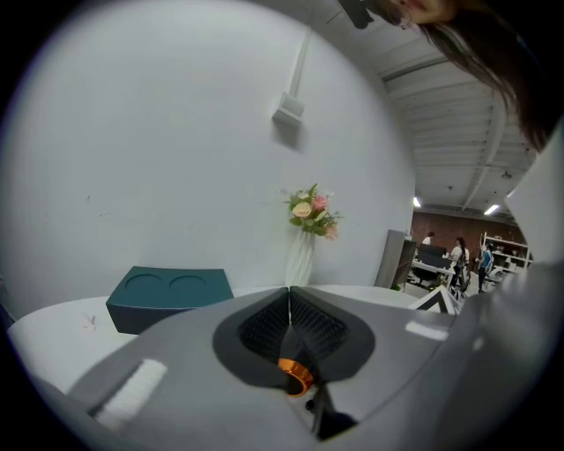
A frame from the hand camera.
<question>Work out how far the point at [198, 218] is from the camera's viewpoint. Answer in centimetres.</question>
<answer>About 29.3 centimetres from the camera.</answer>
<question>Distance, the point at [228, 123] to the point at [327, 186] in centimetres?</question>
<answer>Around 38.2 centimetres.</answer>
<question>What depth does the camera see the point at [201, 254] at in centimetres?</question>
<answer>Roughly 30.5 centimetres.</answer>
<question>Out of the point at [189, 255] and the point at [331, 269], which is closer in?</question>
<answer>The point at [189, 255], it seems.</answer>
